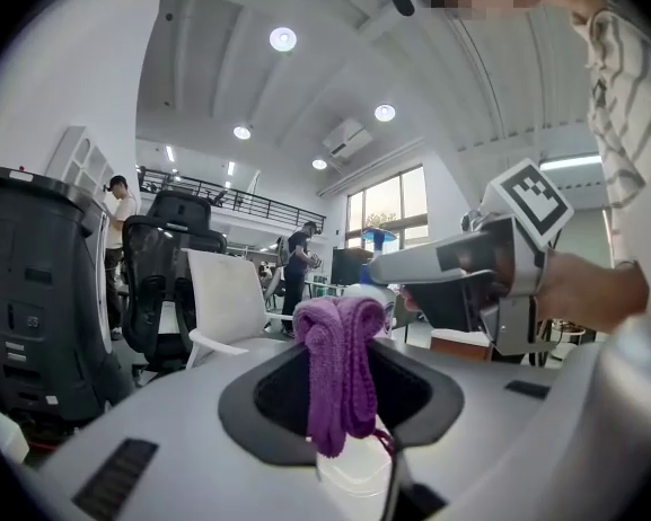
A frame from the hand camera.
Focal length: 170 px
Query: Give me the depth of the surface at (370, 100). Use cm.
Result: Somewhere near 340.2 centimetres.
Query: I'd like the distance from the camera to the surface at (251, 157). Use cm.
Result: The depth is 511.4 centimetres.
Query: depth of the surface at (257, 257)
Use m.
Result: It's 5.925 metres away.
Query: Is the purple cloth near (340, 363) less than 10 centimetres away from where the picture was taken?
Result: yes
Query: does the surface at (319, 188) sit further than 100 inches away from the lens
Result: yes
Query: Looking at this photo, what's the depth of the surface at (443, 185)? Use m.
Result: 3.420 metres.
